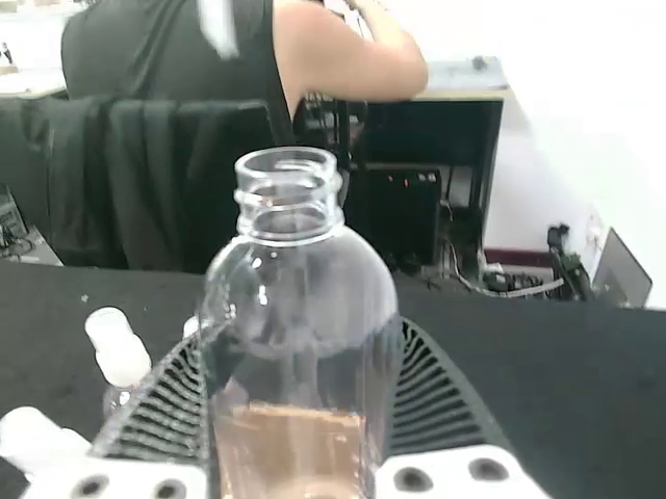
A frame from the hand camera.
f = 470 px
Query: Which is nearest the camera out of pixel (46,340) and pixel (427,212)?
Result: pixel (46,340)
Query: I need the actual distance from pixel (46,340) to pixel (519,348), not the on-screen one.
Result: about 414 mm
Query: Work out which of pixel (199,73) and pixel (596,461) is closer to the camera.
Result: pixel (596,461)
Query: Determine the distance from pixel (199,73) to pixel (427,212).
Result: about 1165 mm
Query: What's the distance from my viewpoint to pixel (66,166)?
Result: about 588 mm
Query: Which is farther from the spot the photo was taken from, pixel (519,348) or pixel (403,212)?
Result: pixel (403,212)
